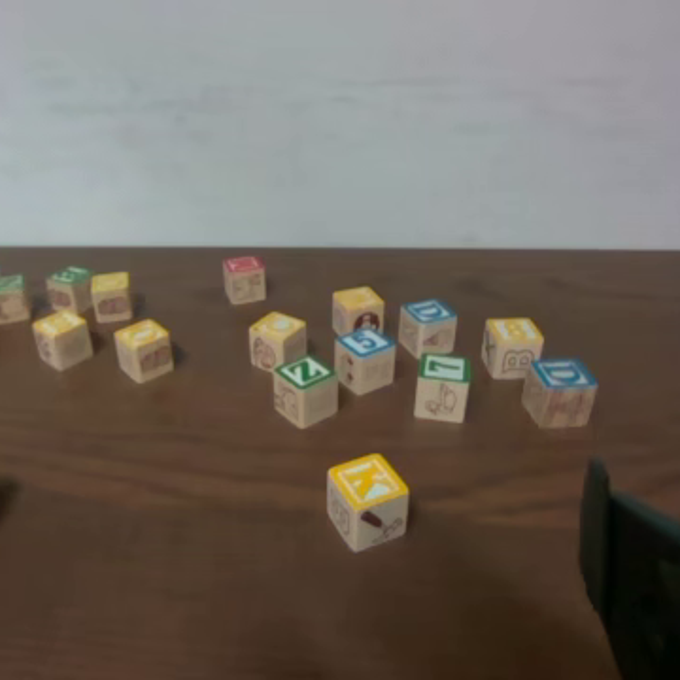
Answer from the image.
Teleop here, how wide is the yellow cube at <142, 340> so I can set the jaws (m)? A rough figure will do. Leave out the unit.
Answer:
0.04
width of the block at <365, 484> (m)? A rough figure will do. Leave out the unit.
Answer:
0.04
Give the depth of the yellow cube at <142, 340> relative to the camera. Answer in m. A rough figure will do. Leave out the unit.
Answer:
0.42
What distance is the block at <365, 484> from the camera at (m)? A rough figure will do. Leave out the unit.
Answer:
0.30
Can you estimate how far the block at <365, 484> is from the yellow cube at <142, 340> (m)? A rough figure will do. Leave out the unit.
Answer:
0.19
